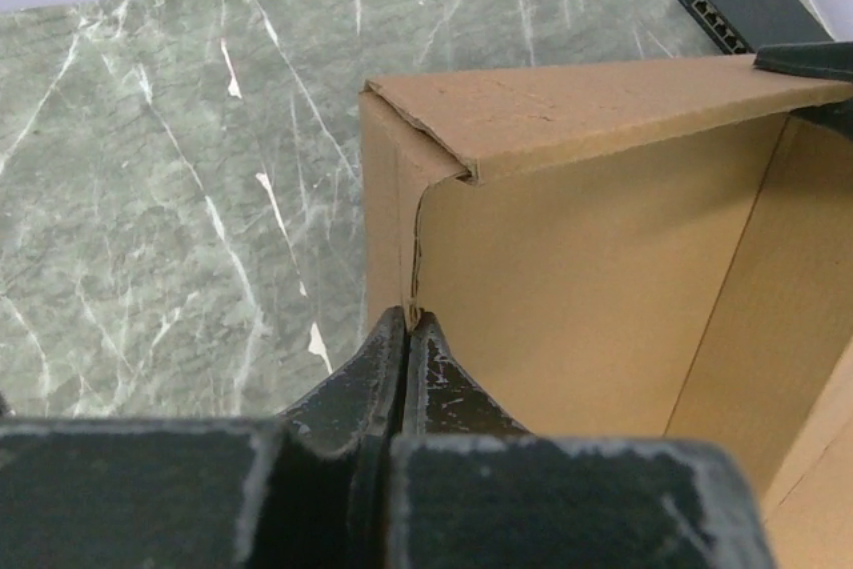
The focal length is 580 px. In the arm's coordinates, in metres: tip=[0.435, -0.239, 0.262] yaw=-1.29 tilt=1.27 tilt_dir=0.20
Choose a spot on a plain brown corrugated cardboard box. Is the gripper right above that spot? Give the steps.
Plain brown corrugated cardboard box: pixel (673, 263)
Spot straight below the gripper: (328, 411)
Error right in the picture ≈ 0.128 m
Error up in the picture ≈ 0.050 m
Picture right, in the arm's axes = (cos(yaw), sin(yaw)) = (cos(-1.29), sin(-1.29)) = (0.277, -0.961)
Picture up, in the arm's axes = (-sin(yaw), cos(yaw)) = (0.961, 0.277)
Move = error right * picture right + error up * picture up = 0.128 * (0.277, -0.961) + 0.050 * (0.961, 0.277) = (0.084, -0.109) m
Target = tip + move = (0.435, -0.239) + (0.084, -0.109) = (0.519, -0.348) m
Length of the move = sqrt(0.084^2 + (-0.109)^2) = 0.138 m
Lined up (within 0.02 m)? 0.138 >= 0.02, so no
